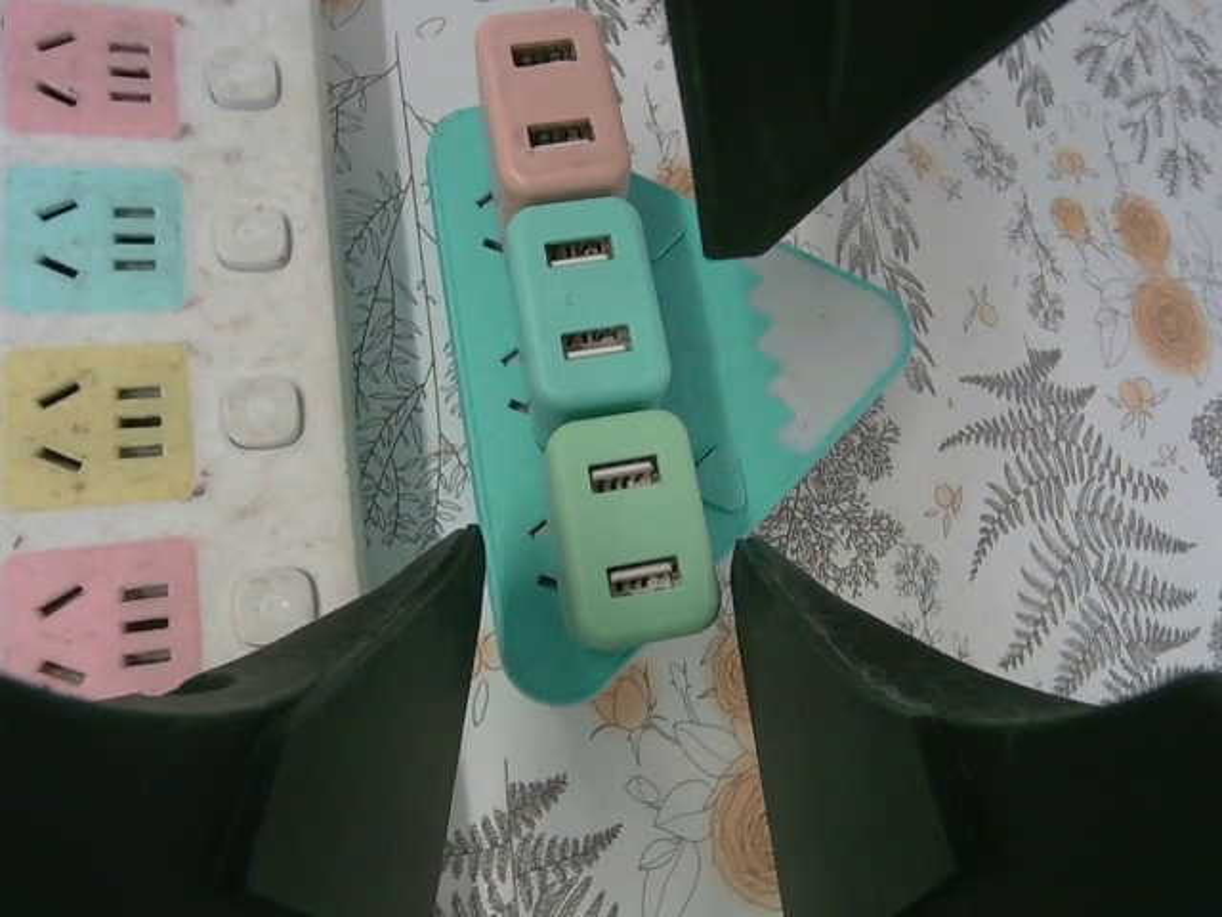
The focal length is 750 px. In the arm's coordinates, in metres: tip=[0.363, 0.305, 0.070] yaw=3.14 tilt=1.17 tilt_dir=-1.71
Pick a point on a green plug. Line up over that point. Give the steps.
Green plug: pixel (632, 528)
Going straight down, the gripper lands at: (606, 552)
Offset right in the picture ≈ -0.002 m
Offset up in the picture ≈ 0.001 m
Picture right, in the arm's axes = (cos(yaw), sin(yaw)) = (cos(3.14), sin(3.14)) = (-1.000, 0.002)
Picture up, in the arm's axes = (-sin(yaw), cos(yaw)) = (-0.002, -1.000)
Move = offset right × picture right + offset up × picture up = -0.002 × (-1.000, 0.002) + 0.001 × (-0.002, -1.000) = (0.002, -0.001) m
Target = tip + move = (0.363, 0.305) + (0.002, -0.001) = (0.365, 0.304) m
Length of the move = √(0.002² + (-0.001)²) = 0.002 m
Already lined up (within 0.02 m)? 0.002 < 0.02, so yes
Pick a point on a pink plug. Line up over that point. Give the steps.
Pink plug: pixel (543, 100)
Going straight down, the gripper lands at: (606, 552)
Offset right in the picture ≈ -0.021 m
Offset up in the picture ≈ 0.082 m
Picture right, in the arm's axes = (cos(yaw), sin(yaw)) = (cos(3.14), sin(3.14)) = (-1.000, 0.002)
Picture up, in the arm's axes = (-sin(yaw), cos(yaw)) = (-0.002, -1.000)
Move = offset right × picture right + offset up × picture up = -0.021 × (-1.000, 0.002) + 0.082 × (-0.002, -1.000) = (0.021, -0.082) m
Target = tip + move = (0.363, 0.305) + (0.021, -0.082) = (0.384, 0.223) m
Length of the move = √(0.021² + (-0.082)²) = 0.085 m
Already lined up (within 0.02 m)? 0.085 ≥ 0.02, so no
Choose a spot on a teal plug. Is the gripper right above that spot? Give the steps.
Teal plug: pixel (585, 302)
Going straight down, the gripper lands at: (606, 552)
Offset right in the picture ≈ -0.012 m
Offset up in the picture ≈ 0.041 m
Picture right, in the arm's axes = (cos(yaw), sin(yaw)) = (cos(3.14), sin(3.14)) = (-1.000, 0.002)
Picture up, in the arm's axes = (-sin(yaw), cos(yaw)) = (-0.002, -1.000)
Move = offset right × picture right + offset up × picture up = -0.012 × (-1.000, 0.002) + 0.041 × (-0.002, -1.000) = (0.012, -0.041) m
Target = tip + move = (0.363, 0.305) + (0.012, -0.041) = (0.375, 0.264) m
Length of the move = √(0.012² + (-0.041)²) = 0.043 m
Lined up (within 0.02 m)? 0.043 ≥ 0.02, so no
